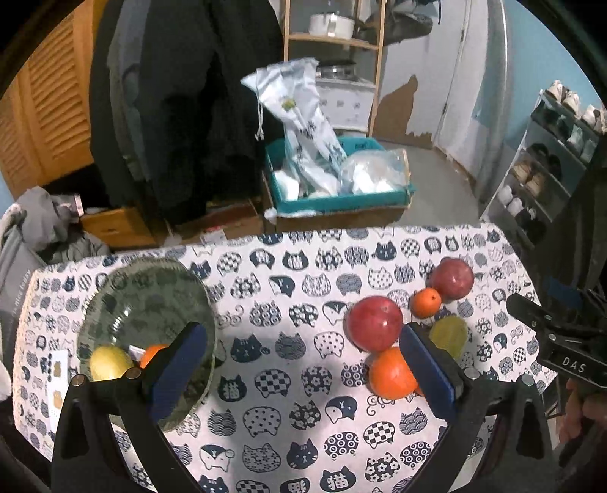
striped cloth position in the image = can't see any striped cloth
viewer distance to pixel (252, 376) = 23.5 cm
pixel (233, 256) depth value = 33.1 cm
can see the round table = false
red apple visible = true
